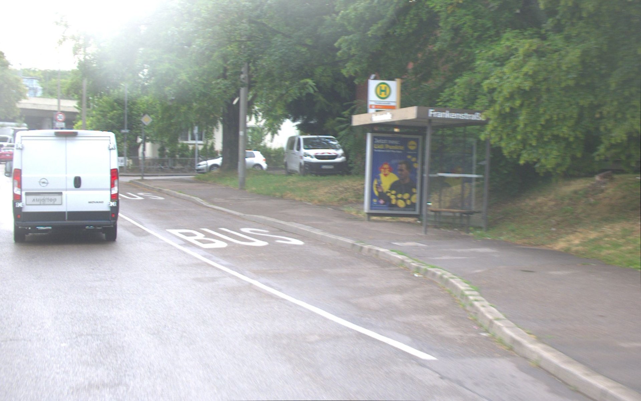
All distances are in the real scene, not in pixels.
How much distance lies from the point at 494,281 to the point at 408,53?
61.5 ft

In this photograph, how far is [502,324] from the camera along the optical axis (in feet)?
36.1

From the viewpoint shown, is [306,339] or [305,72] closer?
[306,339]

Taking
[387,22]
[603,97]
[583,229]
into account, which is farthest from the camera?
[387,22]

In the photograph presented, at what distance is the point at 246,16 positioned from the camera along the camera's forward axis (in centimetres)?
3750

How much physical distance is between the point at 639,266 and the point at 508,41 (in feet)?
33.8

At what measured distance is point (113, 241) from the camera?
2258 cm

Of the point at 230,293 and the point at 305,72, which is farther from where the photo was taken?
the point at 305,72

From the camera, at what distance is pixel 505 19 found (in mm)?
26492

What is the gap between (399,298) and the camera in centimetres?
1394

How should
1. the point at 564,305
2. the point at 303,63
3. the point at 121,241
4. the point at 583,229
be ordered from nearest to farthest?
1. the point at 564,305
2. the point at 583,229
3. the point at 121,241
4. the point at 303,63

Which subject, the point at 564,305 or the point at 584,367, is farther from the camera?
the point at 564,305

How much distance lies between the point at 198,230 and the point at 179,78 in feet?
81.1

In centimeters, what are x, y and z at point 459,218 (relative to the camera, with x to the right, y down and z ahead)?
(324, 49, 2623)

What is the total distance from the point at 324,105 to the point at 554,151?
35.0m

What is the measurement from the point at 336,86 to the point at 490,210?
2799cm

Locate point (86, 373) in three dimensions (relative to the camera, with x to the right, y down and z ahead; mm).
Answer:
(-1835, 1390, 9039)

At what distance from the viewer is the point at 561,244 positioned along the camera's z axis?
2026cm

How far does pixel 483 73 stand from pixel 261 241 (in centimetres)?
959

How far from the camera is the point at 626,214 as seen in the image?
20.6 meters

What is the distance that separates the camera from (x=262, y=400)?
783 centimetres

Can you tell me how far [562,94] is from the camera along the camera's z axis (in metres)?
19.9

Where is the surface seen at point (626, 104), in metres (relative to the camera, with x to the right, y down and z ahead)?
(5.15, -1.53, 19.12)
